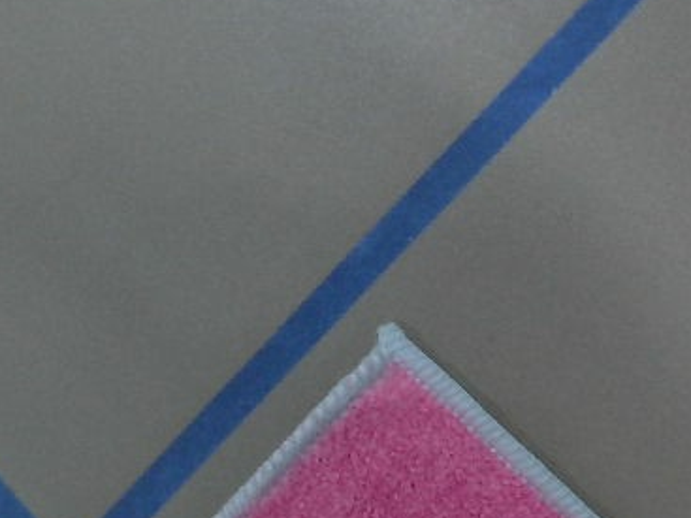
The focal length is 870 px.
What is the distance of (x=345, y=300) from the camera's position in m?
0.226

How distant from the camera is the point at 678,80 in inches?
8.16

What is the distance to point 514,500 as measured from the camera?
8.30 inches

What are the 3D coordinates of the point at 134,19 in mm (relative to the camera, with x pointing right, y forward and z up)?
(-58, 248, 66)

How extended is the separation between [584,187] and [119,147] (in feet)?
0.415

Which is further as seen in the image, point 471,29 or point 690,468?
point 471,29

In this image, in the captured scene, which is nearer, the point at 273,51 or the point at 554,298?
the point at 554,298

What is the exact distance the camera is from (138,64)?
246 millimetres

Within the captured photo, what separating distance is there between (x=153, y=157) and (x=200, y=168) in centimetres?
1.4

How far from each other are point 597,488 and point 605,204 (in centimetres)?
7.0

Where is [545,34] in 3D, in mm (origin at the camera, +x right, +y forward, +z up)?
(50, 217, 56)

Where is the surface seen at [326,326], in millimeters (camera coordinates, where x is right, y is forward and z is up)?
(-5, 227, -18)

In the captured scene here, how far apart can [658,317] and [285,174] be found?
0.102 meters

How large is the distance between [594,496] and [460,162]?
0.089 meters

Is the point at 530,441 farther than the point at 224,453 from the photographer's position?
No

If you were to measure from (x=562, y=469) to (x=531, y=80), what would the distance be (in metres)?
0.097

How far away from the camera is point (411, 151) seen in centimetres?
22.4

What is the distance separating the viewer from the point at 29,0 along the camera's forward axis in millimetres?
257

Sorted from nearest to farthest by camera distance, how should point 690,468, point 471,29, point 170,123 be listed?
point 690,468 → point 471,29 → point 170,123

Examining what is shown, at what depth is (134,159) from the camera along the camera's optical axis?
9.64 inches

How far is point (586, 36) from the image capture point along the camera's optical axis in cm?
21.4

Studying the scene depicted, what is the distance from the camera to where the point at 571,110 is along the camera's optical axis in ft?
0.701

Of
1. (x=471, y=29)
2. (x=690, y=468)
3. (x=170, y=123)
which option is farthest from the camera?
(x=170, y=123)
